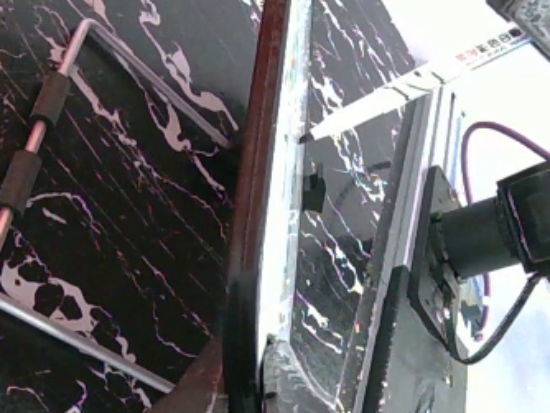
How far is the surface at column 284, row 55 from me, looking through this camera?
Roughly 127mm.
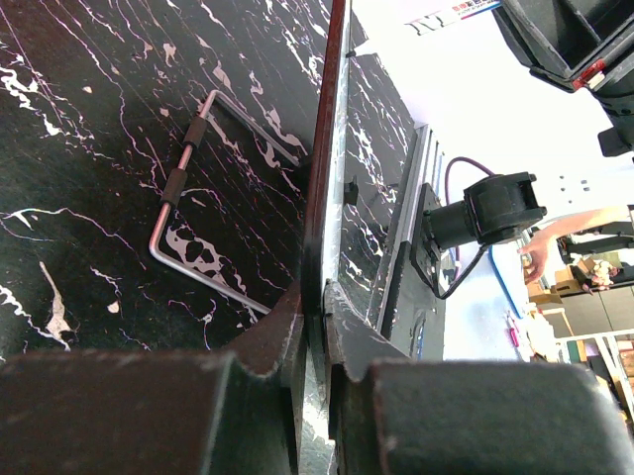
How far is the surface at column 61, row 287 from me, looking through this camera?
Roughly 179mm.
